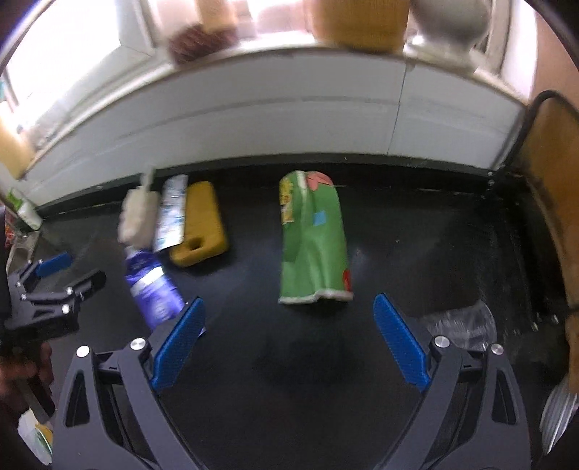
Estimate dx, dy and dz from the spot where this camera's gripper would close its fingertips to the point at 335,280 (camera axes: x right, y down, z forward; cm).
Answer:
(3.3, -0.4, 3.8)

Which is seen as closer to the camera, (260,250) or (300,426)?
(300,426)

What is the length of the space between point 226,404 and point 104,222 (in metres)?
0.363

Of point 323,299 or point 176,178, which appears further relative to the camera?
point 176,178

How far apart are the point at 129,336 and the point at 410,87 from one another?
422mm

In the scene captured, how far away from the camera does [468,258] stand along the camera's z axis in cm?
21.2

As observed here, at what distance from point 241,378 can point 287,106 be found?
0.274m

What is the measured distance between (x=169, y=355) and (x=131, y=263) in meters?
0.221

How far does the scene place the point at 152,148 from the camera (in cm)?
24.3

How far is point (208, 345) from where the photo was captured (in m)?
0.195

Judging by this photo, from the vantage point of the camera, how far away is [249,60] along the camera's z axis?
0.155 m

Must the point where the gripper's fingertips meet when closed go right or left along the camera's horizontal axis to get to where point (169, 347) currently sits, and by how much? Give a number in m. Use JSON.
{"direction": "left", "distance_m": 0.050}

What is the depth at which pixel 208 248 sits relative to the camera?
0.730 ft

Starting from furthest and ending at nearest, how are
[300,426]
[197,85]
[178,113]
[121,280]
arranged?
1. [121,280]
2. [178,113]
3. [197,85]
4. [300,426]

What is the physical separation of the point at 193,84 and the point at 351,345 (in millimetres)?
304

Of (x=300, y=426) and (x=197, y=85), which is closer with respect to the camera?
(x=300, y=426)

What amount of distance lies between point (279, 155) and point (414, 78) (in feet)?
0.596

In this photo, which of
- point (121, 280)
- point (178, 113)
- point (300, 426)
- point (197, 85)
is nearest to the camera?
point (300, 426)

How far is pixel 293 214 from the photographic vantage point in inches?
8.35

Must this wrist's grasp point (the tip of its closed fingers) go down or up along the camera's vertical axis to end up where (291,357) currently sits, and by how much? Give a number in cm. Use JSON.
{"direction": "down", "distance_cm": 7.4}

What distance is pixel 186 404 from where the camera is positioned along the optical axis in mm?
163

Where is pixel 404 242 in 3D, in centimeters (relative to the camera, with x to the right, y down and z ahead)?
(12.9, 0.5, 23.2)

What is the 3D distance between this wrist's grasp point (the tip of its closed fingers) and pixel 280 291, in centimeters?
9.1

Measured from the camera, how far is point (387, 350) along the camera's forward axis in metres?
0.178

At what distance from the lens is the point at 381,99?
18.2cm

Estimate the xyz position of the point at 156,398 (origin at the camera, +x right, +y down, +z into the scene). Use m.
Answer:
(-0.040, 0.047, 0.044)

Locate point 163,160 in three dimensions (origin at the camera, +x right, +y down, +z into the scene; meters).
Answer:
(-0.181, -0.110, 0.264)
